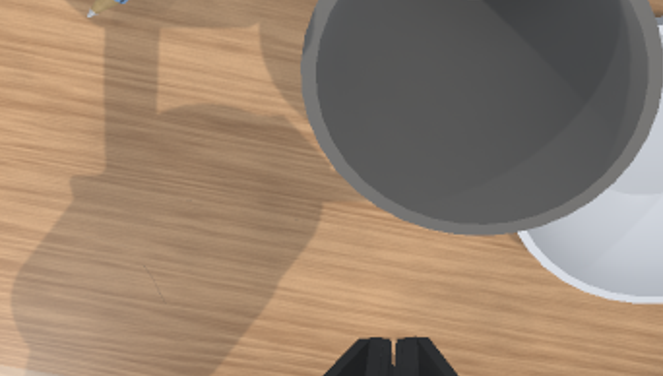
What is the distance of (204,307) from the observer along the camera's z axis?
36.7 centimetres

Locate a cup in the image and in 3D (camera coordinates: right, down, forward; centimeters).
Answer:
(481, 49), at (4.3, -3.9, 25.7)

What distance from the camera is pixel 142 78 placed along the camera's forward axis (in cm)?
31.6

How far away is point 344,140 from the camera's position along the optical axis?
0.195 metres

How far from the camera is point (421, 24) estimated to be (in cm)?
26.0

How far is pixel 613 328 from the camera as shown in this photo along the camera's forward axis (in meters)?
0.349
